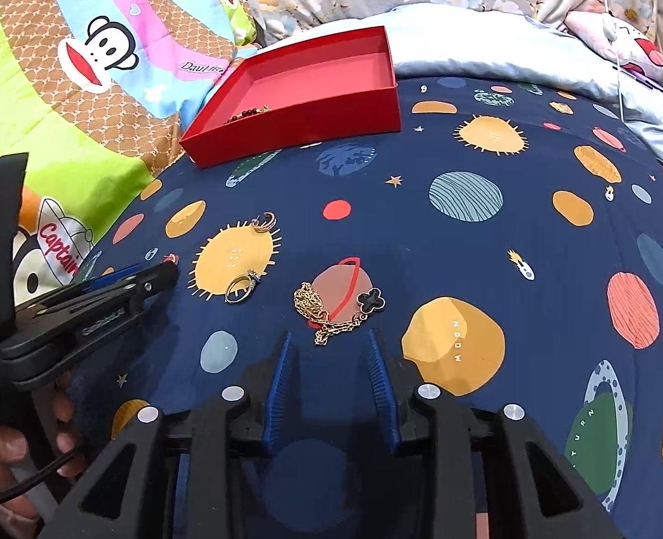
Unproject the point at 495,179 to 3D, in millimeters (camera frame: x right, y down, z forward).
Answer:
(115, -63, 171)

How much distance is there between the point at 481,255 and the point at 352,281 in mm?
71

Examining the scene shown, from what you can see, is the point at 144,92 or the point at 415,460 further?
the point at 144,92

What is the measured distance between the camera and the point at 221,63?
505 millimetres

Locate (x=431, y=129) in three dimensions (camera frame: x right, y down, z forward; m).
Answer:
(0.092, -0.129, 0.232)

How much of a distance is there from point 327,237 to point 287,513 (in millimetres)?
152

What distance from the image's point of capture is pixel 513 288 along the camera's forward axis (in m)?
0.122

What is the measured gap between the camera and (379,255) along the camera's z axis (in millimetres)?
157

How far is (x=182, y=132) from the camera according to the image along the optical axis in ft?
1.321

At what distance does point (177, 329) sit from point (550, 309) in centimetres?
20.9

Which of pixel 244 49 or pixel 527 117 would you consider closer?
pixel 527 117

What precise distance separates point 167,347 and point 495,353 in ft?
0.587

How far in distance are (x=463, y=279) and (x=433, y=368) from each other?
0.049 metres

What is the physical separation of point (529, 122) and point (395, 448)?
12.09 inches

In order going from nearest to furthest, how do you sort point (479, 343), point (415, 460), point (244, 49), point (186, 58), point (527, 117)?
point (415, 460), point (479, 343), point (527, 117), point (186, 58), point (244, 49)

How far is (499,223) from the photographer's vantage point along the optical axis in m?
0.148

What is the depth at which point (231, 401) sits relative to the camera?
0.235ft

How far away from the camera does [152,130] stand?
15.25 inches

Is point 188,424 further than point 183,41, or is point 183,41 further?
point 183,41

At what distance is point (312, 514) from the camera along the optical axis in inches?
3.28

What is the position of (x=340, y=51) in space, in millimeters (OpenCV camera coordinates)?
(14, -342, 358)

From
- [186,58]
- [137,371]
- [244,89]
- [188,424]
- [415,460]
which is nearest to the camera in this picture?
[188,424]

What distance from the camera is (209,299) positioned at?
0.168 meters
